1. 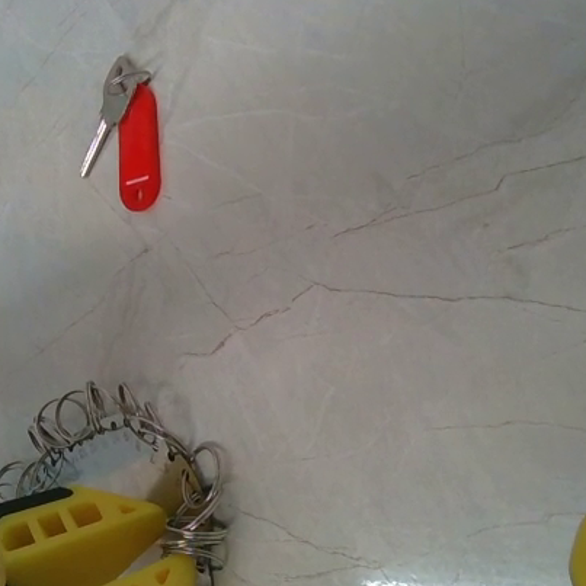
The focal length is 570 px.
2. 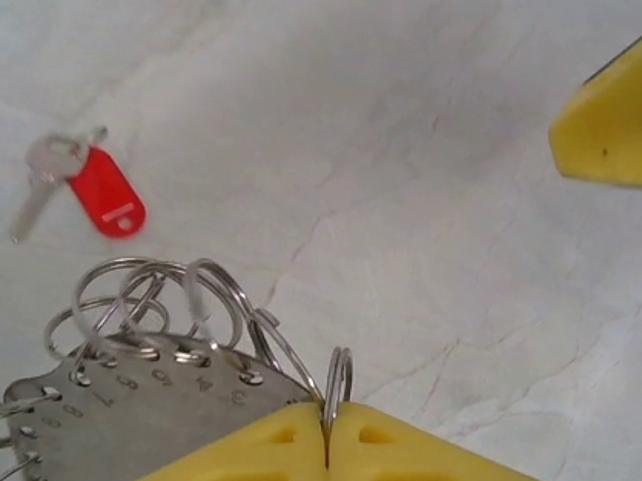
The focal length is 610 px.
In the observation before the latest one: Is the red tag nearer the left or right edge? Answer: Left
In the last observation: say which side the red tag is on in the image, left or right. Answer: Left
